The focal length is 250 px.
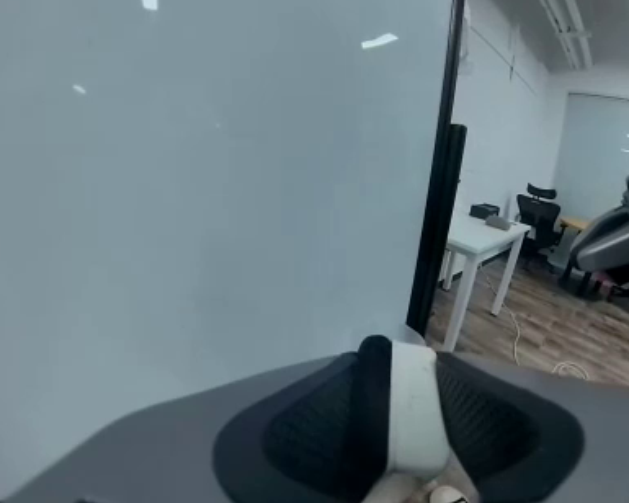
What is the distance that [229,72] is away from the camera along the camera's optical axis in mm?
122

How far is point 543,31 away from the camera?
1342 millimetres

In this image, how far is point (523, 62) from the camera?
56.30 inches

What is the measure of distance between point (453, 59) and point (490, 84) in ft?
6.759

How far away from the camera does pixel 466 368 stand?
7.6cm

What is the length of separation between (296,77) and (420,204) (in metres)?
0.172

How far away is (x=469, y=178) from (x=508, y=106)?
2.952 feet

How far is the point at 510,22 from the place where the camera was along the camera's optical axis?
1188mm

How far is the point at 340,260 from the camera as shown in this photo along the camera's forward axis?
21.3 cm

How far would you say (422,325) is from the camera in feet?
1.032

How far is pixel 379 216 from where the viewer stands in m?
0.217

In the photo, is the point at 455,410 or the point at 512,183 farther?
the point at 512,183

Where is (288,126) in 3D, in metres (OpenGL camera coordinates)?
(-0.020, 0.079, -0.150)

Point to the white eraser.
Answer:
[415, 409]

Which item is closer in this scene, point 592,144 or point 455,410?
point 455,410

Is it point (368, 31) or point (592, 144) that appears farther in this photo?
point (592, 144)

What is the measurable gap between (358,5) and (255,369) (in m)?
0.298

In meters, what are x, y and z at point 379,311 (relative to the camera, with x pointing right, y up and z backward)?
(0.071, -0.068, -0.267)
